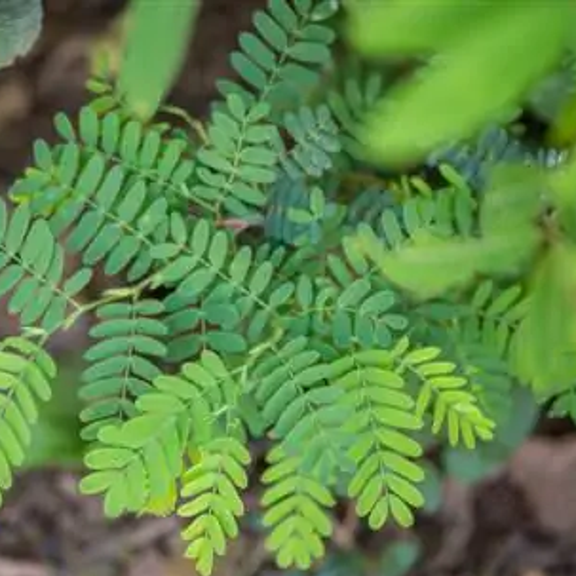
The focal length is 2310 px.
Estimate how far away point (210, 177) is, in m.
0.46
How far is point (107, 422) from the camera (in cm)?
45.1
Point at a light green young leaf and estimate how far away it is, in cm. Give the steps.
Location: (457, 259)
Edge pixels: (386, 274), (535, 244)
Span in the image = sqrt((535 - 386)^2 + (274 - 244)^2) = 152 px
True span ≈ 2.6 cm
Distance from the camera = focal length * true span / span in the image = 2310 * 2.6 / 152 = 39.5 cm
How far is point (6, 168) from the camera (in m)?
0.62
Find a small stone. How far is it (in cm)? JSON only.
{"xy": [575, 487], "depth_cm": 57.5}
